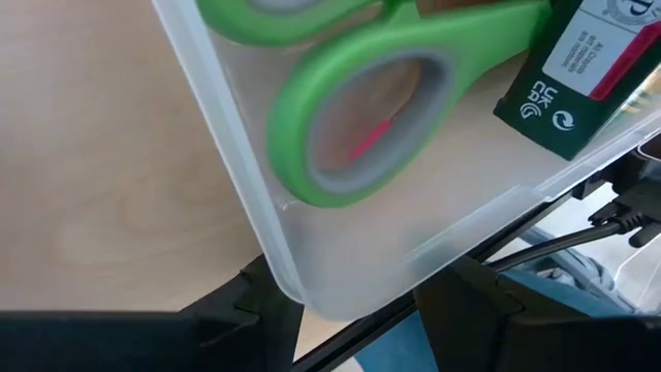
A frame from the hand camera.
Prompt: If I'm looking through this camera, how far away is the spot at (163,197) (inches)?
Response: Approximately 3.3 in.

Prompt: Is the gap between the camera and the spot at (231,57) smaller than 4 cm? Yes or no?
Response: no

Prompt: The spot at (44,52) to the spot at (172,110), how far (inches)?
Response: ~1.0 in

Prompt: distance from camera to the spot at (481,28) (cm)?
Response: Roughly 7.9 cm from the viewpoint.

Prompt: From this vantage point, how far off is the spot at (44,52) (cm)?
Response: Estimated at 6.4 cm.

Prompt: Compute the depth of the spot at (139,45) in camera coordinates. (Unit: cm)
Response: It's roughly 7.1 cm from the lens.

